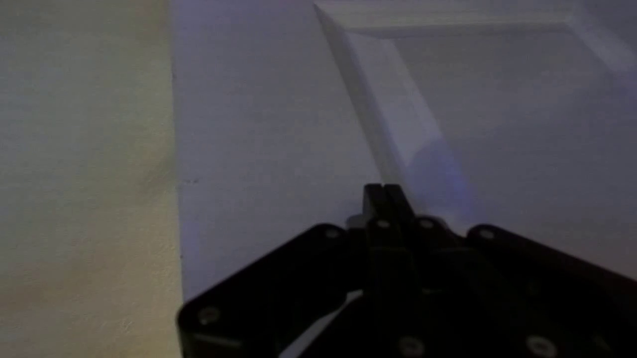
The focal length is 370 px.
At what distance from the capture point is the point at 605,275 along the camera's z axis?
0.100m

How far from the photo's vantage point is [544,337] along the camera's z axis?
2.77 inches

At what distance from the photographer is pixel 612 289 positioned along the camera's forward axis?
0.310 ft

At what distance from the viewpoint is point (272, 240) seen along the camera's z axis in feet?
0.575

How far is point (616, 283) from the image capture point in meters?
0.097
